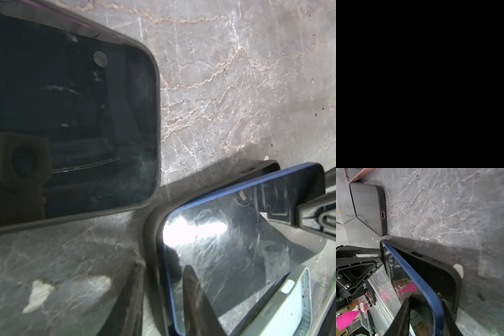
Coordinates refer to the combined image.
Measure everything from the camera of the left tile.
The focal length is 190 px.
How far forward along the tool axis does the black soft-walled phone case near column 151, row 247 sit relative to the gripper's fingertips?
About 0.6 cm.
